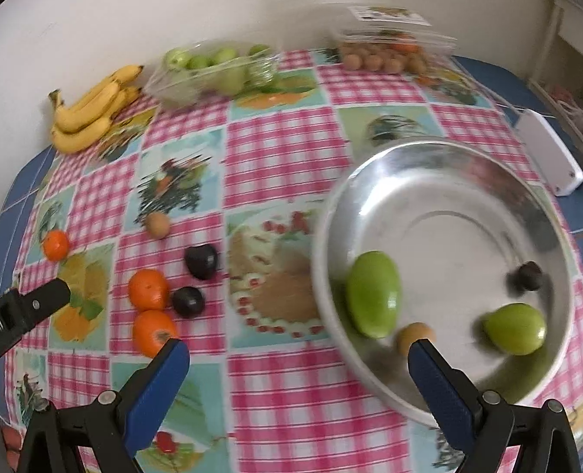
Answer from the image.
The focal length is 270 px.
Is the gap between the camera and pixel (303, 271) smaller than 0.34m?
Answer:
yes
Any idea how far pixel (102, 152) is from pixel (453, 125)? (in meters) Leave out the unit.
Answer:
0.476
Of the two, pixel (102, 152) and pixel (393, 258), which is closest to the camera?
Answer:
pixel (393, 258)
